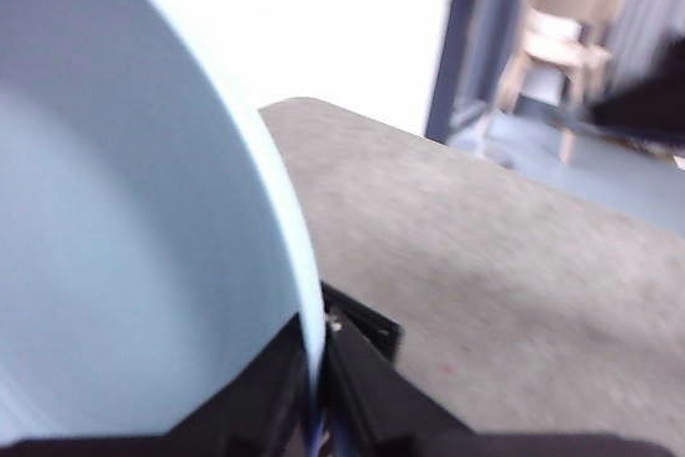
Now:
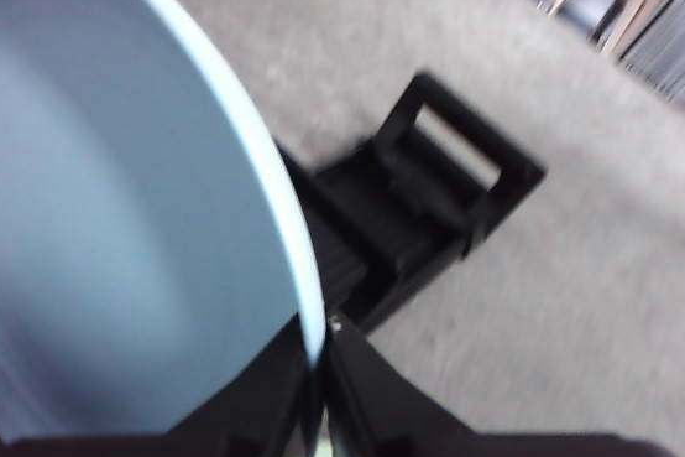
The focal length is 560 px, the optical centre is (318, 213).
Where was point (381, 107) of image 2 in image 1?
hidden
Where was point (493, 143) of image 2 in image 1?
[353, 316]
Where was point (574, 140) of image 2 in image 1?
[474, 266]
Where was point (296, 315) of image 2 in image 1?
on the gripper
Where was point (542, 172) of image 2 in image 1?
[397, 331]
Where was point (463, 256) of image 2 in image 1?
hidden
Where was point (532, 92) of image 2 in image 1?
[431, 231]
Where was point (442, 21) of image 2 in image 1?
[343, 192]
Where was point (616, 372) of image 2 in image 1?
out of view
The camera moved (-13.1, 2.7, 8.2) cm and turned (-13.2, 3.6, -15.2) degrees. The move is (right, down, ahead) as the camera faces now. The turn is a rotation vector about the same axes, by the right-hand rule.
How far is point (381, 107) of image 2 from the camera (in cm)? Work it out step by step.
In image 1: hidden, so can't triangulate
Estimated depth: about 51.1 cm
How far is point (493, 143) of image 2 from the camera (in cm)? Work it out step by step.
In image 1: (353, 316)
Lens distortion: small
Corrected for the turn = (353, 316) rotated by (13.2, -3.6, 15.2) degrees = (307, 188)
Shift in x = 307 - 493 = -186 px
Pixels from centre = 307 - 318 = -11 px
Depth = (focal length * move right - pixels from centre * move ahead) / shift = (560 * (-13.1) - (-11) * 8.2) / (-186) = (-7336 - (-90.2)) / (-186) = -7245.8 / (-186) = 39.0 cm
